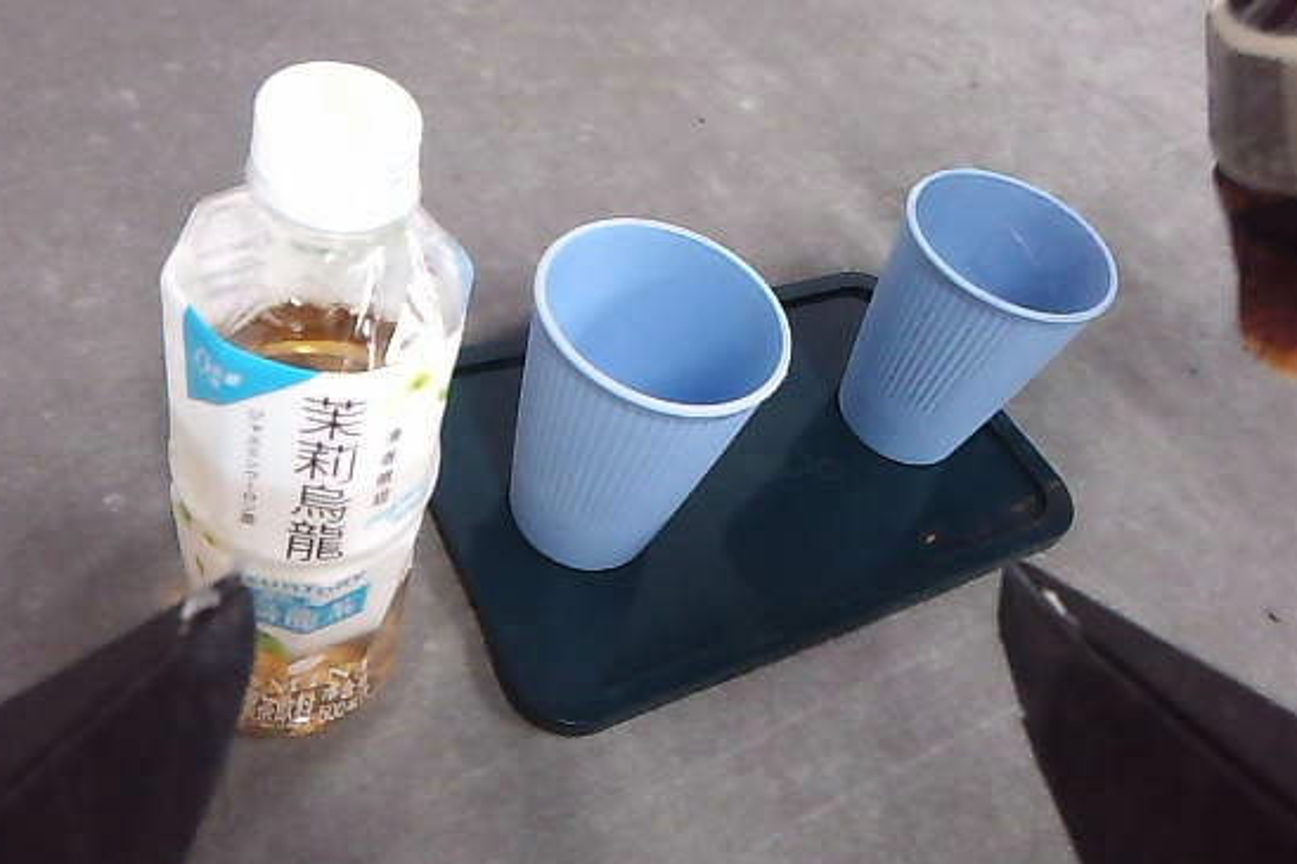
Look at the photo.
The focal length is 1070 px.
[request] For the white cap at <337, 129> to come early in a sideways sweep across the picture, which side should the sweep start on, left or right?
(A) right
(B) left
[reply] (B) left
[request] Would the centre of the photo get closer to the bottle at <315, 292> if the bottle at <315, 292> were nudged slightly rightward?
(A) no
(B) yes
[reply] (B) yes
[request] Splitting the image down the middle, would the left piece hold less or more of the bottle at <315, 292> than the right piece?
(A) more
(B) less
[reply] (A) more
